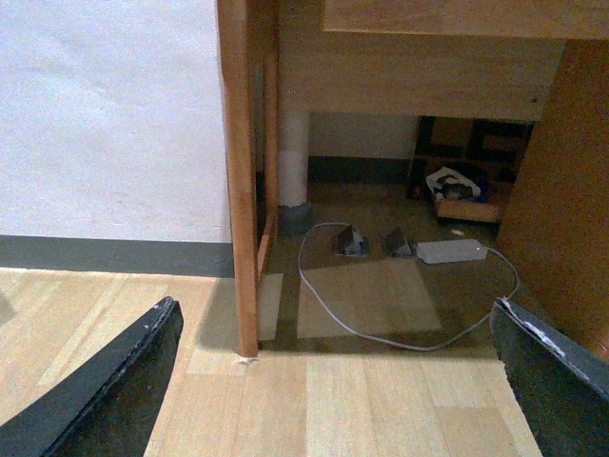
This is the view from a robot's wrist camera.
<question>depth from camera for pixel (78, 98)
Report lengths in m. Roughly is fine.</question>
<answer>About 0.78 m from the camera.</answer>
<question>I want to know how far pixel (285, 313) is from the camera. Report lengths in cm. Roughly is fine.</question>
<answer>Around 87 cm.</answer>
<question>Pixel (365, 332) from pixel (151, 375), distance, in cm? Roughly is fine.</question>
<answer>Approximately 78 cm.</answer>
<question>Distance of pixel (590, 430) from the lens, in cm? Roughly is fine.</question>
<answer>It's roughly 7 cm from the lens.</answer>
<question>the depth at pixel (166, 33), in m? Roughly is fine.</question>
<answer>It's roughly 0.71 m from the lens.</answer>
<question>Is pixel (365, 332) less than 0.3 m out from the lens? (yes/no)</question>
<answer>No</answer>
